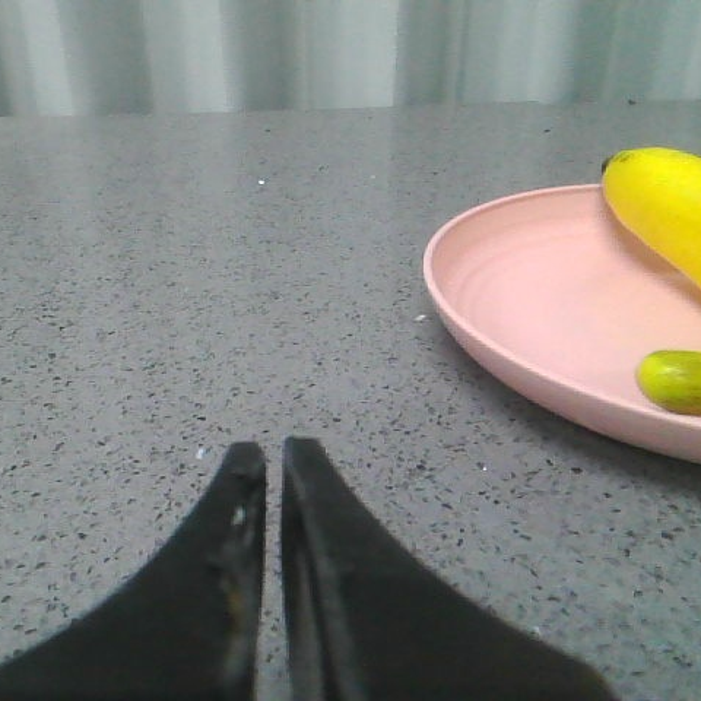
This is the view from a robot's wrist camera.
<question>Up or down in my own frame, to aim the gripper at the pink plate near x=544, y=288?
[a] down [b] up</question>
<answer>a</answer>
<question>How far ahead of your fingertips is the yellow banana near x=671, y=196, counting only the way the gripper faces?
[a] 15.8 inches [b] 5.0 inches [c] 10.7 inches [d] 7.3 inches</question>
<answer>d</answer>
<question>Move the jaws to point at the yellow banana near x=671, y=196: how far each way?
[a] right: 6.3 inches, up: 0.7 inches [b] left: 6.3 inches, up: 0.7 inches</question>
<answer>a</answer>
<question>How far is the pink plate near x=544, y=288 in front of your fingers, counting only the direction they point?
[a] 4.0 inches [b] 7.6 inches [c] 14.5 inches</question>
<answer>b</answer>
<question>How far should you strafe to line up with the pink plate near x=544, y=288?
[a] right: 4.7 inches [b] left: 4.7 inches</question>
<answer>a</answer>
